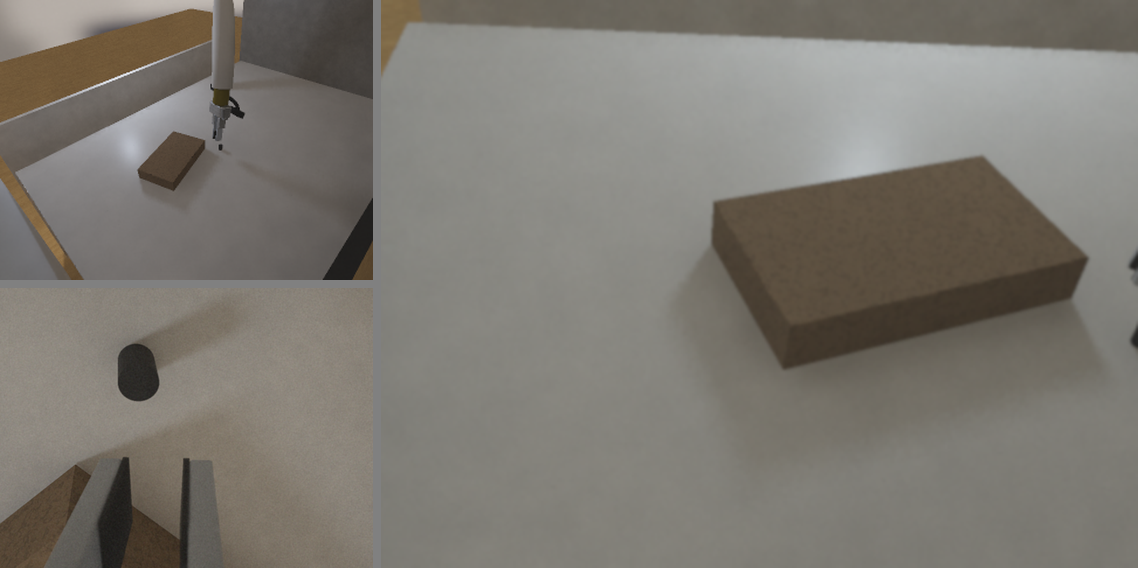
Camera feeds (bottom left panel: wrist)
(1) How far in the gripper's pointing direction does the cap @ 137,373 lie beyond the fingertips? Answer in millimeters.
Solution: The cap @ 137,373: 33 mm.
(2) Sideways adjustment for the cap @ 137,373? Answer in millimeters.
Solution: 9 mm to the left, roughly.
